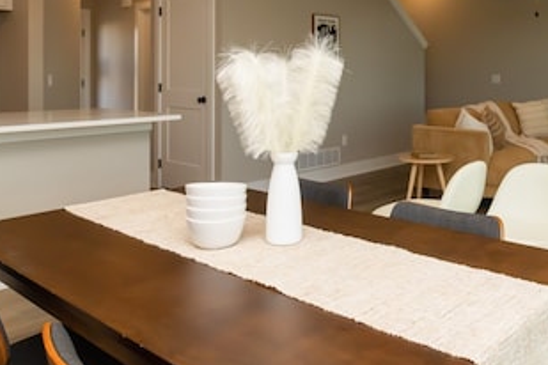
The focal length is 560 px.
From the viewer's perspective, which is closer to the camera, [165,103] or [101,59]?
[165,103]

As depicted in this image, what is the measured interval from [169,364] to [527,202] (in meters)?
1.62

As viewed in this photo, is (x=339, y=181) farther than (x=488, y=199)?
Yes

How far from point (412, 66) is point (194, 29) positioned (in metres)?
3.26

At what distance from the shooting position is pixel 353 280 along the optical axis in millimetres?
1290

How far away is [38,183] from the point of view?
345 cm

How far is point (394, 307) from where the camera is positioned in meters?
1.14

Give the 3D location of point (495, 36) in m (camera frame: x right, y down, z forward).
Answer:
(3.13, -2.05, 7.32)

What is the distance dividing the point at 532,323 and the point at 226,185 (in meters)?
0.88

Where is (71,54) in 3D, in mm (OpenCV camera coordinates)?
(-2035, -1340, 5929)

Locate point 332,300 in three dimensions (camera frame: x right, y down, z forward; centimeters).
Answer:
(13, 24, 119)

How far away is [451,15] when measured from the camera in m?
7.75

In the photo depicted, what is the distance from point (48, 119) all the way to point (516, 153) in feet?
11.9

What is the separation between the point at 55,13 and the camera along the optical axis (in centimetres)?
573

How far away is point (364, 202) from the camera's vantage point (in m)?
5.00

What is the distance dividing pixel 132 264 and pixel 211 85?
12.9 feet

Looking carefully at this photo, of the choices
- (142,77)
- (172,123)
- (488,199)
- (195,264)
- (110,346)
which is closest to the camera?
(110,346)

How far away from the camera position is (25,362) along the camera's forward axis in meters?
1.63

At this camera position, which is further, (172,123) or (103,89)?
(103,89)

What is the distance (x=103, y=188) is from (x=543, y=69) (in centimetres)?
586

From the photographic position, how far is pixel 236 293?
1.27 meters

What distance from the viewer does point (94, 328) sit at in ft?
4.04

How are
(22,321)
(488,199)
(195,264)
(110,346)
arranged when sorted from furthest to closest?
(488,199) > (22,321) > (195,264) > (110,346)
